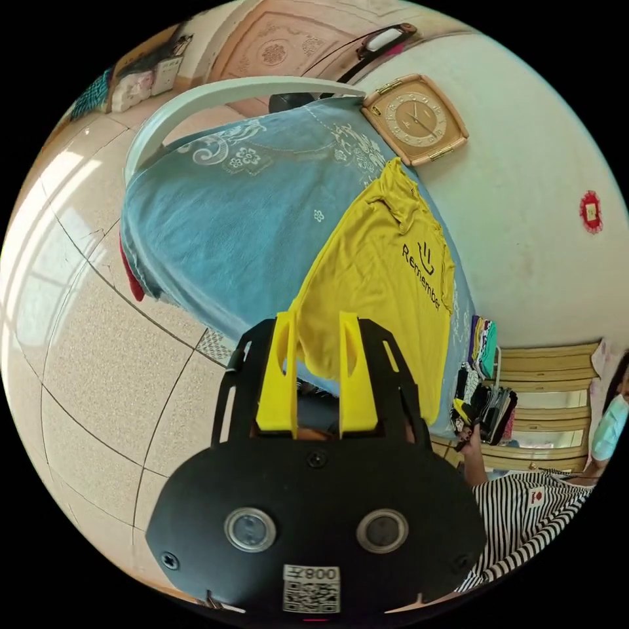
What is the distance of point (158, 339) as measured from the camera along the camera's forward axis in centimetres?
64.7

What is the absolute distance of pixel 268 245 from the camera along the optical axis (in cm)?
27.1

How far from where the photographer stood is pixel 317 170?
34.3cm

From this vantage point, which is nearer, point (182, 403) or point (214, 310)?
point (214, 310)

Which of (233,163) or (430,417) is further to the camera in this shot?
(430,417)

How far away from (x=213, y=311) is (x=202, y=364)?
60.5 cm

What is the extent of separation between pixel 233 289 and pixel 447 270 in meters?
1.029

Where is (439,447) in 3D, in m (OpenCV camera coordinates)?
(1.538, 1.580, 1.635)

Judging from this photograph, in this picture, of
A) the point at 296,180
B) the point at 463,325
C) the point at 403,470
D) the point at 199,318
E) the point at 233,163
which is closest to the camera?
the point at 403,470

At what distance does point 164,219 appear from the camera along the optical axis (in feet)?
0.594

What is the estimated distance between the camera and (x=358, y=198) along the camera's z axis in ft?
1.359

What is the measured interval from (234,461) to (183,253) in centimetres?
26.5

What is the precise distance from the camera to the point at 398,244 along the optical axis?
51.8 centimetres

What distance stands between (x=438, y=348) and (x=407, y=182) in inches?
29.00

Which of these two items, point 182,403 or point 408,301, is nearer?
point 408,301

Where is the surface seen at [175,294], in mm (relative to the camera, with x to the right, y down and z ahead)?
(-269, -48, 292)

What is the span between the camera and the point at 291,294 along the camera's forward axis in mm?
296

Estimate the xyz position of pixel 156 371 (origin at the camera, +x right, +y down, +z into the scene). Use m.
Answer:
(-0.726, 0.235, 0.629)

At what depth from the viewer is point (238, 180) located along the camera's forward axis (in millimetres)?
238

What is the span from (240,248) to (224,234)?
3.2cm

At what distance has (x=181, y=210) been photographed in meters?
0.193

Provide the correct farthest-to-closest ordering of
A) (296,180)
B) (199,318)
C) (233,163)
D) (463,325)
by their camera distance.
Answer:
(463,325)
(199,318)
(296,180)
(233,163)

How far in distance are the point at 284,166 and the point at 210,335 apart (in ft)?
2.532
